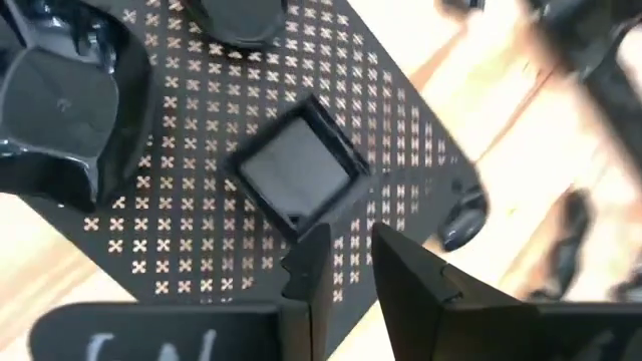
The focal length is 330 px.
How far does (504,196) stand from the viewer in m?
0.43

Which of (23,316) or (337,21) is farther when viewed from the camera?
(23,316)

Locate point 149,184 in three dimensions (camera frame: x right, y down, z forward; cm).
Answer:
(-9.3, 0.0, 17.3)

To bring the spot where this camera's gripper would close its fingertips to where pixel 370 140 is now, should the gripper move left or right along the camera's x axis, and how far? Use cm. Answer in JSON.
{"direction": "right", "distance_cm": 2.1}

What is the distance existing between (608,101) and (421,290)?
605 millimetres

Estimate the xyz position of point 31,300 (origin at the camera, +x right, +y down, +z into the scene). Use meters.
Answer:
(-0.237, 0.095, 0.261)

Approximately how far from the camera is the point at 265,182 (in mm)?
178

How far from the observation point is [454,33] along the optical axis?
41.5 cm

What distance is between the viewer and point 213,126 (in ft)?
0.61

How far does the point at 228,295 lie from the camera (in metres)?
0.18

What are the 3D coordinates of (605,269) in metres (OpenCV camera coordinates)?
(0.434, 0.132, 0.494)

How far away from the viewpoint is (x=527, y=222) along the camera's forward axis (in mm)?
444

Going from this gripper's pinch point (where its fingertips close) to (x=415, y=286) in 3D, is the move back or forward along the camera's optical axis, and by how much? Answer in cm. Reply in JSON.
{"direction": "back", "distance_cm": 4.3}

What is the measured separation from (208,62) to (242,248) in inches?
4.28

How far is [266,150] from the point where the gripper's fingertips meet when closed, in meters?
0.09

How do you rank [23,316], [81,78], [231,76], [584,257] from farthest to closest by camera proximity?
[584,257]
[23,316]
[231,76]
[81,78]

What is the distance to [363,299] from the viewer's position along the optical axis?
211mm

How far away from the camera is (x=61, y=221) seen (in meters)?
0.16

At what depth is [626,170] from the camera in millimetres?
519

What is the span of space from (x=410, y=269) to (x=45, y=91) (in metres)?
0.18

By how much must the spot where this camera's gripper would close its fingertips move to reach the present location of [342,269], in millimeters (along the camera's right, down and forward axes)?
(2, 36, 98)

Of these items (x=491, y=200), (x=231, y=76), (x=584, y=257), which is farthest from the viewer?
(x=584, y=257)

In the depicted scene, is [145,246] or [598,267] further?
[598,267]

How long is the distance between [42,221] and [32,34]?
0.19 meters

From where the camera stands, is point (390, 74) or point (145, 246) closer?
point (145, 246)

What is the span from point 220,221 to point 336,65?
122mm

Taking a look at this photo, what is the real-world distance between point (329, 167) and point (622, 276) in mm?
587
